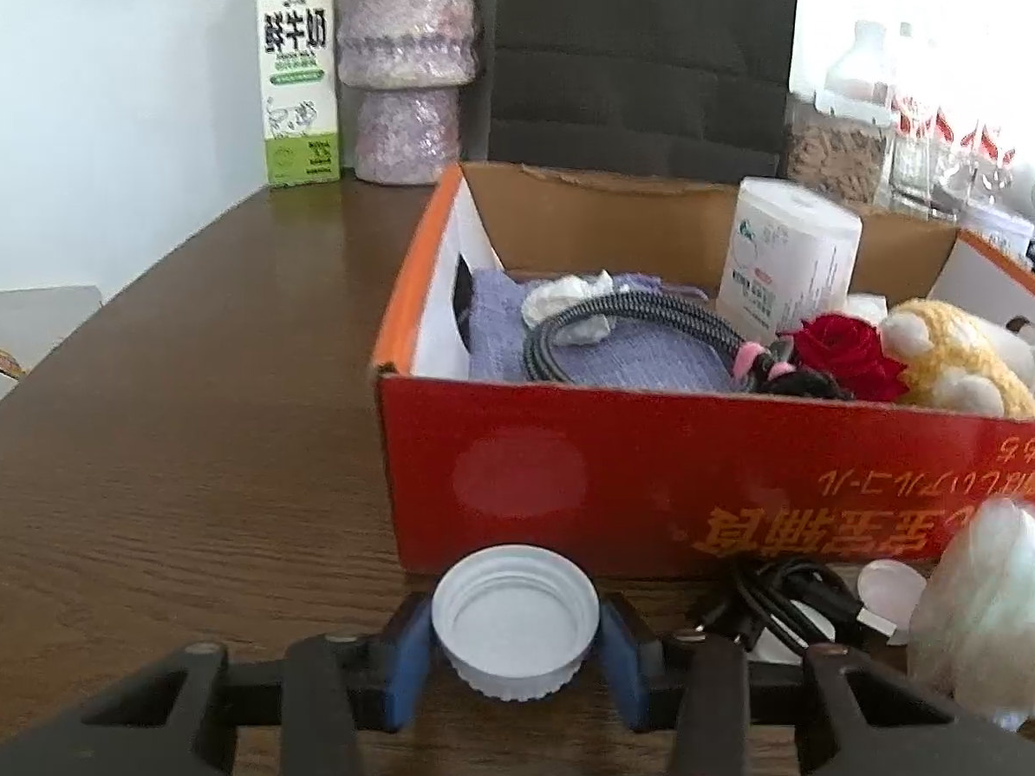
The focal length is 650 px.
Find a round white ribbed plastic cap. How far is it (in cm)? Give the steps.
Position in the image: (515, 622)
Endpoints: (447, 656), (592, 583)
Size in the image = sqrt((592 - 447)**2 + (656 - 583)**2) = 162 px
Physical size ~ 3.7 cm
Depth = focal length * physical size / size in the image = 650 * 3.7 / 162 = 14.8 cm
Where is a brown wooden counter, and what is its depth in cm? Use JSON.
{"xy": [133, 477], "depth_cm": 22.9}
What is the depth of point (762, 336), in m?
0.291
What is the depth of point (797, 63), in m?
0.540
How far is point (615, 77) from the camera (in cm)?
47.9
